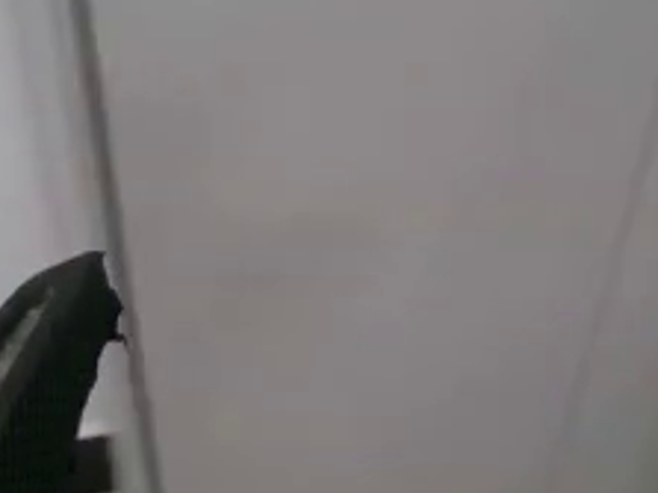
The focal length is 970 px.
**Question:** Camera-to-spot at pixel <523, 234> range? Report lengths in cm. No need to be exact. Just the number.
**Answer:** 38

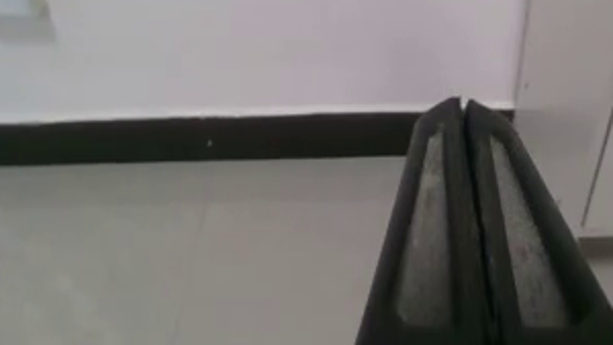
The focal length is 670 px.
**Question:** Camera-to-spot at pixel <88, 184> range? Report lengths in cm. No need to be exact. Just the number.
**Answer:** 77

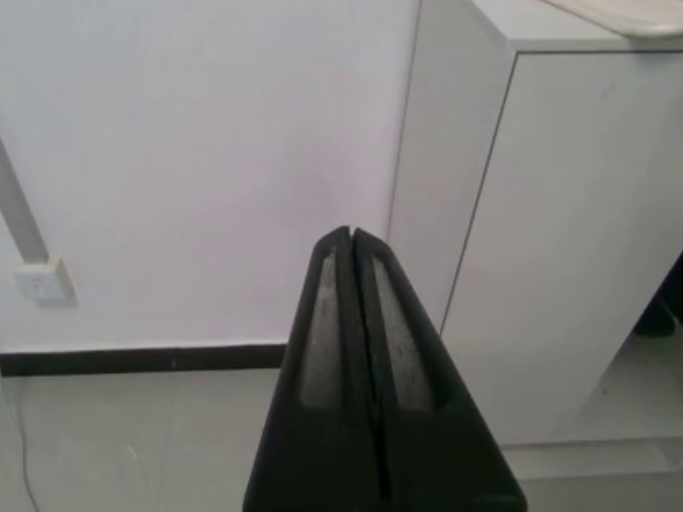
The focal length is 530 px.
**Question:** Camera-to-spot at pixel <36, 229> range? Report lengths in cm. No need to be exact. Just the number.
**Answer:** 69

